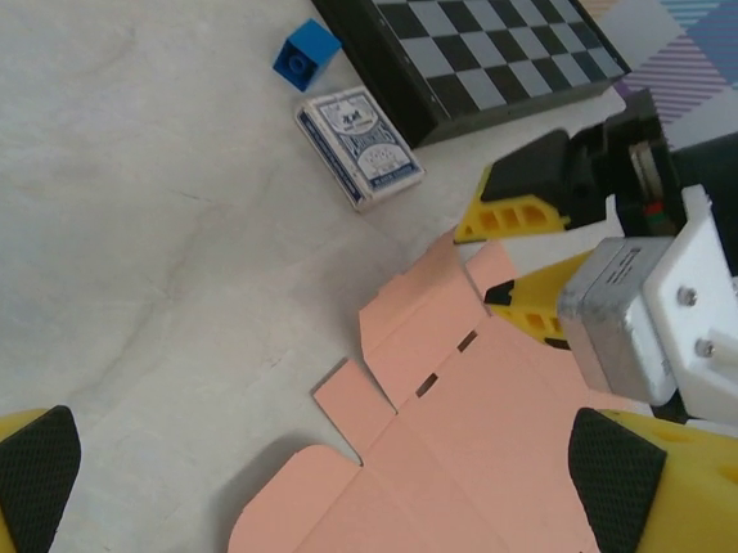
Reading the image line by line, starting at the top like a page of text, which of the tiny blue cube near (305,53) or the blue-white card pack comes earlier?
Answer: the tiny blue cube
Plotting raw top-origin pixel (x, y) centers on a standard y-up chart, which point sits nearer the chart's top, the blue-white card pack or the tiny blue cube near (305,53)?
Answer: the blue-white card pack
